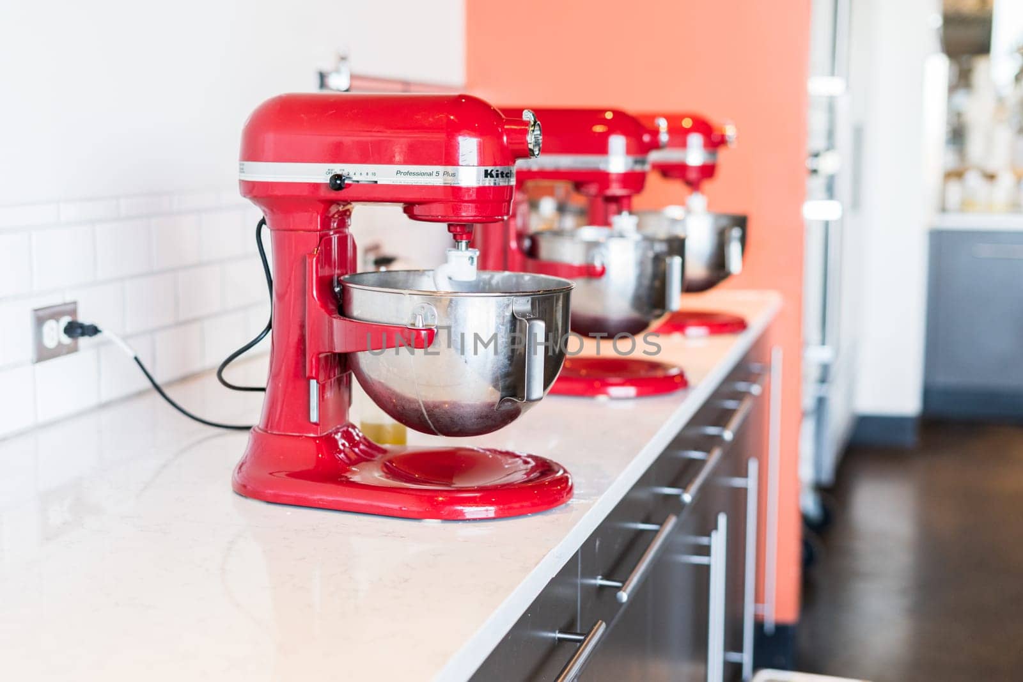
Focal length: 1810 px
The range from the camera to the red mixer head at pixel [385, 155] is 1.76 m.
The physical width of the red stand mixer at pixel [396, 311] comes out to 0.30 m.
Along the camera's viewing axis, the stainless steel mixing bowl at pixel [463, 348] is 1.74 m out.
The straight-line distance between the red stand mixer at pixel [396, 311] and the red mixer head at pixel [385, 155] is 0.15 m.
